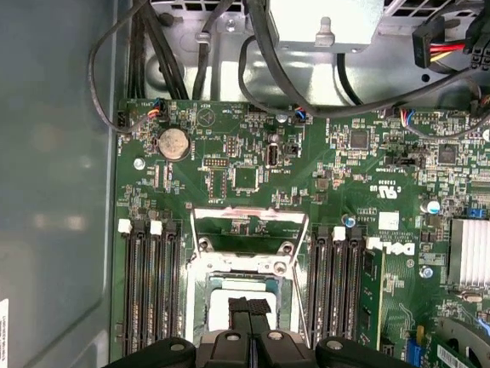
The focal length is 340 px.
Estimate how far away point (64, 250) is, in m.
0.172
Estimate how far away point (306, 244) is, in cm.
22.4
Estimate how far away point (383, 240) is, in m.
0.223
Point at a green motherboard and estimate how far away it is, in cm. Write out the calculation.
Location: (360, 171)
Opposite edges: (116, 230), (451, 230)
Size in pixels = 451 - 116 = 335 px
Physical size ~ 21.9 cm
Depth = focal length * physical size / size in pixels = 340 * 21.9 / 335 = 22.2 cm
